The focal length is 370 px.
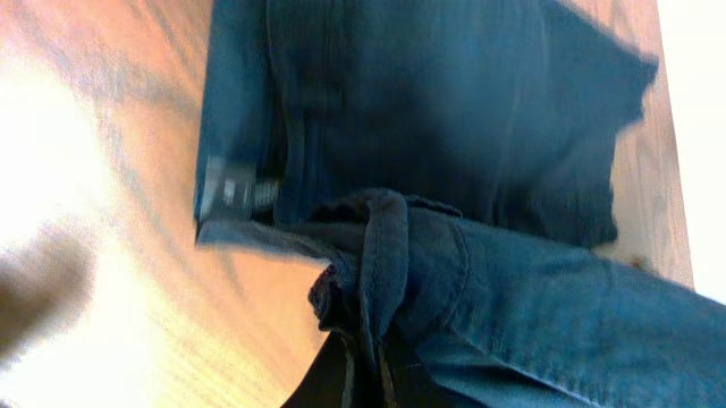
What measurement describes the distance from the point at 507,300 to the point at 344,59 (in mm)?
185

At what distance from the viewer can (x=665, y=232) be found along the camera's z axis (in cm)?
61.4

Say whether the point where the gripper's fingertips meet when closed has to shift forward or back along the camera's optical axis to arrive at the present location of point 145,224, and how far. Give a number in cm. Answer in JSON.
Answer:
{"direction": "forward", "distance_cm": 11.4}

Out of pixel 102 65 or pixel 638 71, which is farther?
pixel 638 71

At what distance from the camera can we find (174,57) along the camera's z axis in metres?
0.201

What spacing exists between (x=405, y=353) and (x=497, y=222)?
321 millimetres

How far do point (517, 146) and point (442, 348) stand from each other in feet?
0.836

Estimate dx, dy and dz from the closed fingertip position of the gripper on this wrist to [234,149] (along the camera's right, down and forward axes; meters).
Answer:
(-0.080, -0.068, 0.131)

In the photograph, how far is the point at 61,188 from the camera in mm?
187

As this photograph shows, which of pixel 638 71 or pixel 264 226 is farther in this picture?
pixel 638 71

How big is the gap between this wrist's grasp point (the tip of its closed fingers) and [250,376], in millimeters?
206

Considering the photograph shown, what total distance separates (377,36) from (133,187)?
0.609 feet

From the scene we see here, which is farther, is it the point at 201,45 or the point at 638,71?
the point at 638,71

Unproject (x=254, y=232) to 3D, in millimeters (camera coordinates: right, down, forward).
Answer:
(-70, 18, 234)

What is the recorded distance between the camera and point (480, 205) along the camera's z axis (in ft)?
1.158

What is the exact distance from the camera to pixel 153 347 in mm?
224

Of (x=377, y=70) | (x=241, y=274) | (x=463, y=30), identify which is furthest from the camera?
(x=463, y=30)

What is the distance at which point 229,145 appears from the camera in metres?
0.224

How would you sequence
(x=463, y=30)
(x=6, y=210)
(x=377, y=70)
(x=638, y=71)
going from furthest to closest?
(x=638, y=71) > (x=463, y=30) > (x=377, y=70) > (x=6, y=210)

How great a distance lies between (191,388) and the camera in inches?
9.50

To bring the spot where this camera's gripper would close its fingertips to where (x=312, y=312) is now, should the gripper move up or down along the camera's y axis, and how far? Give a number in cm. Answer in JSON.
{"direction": "down", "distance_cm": 4.8}

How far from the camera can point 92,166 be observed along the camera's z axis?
7.54 inches

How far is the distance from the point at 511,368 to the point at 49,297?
0.811ft

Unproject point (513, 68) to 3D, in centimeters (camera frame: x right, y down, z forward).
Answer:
(13.8, -12.7, 34.2)

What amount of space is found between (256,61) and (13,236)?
0.512 ft

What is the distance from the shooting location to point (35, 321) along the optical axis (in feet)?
0.627

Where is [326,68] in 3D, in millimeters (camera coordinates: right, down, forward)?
(-26, -92, 248)
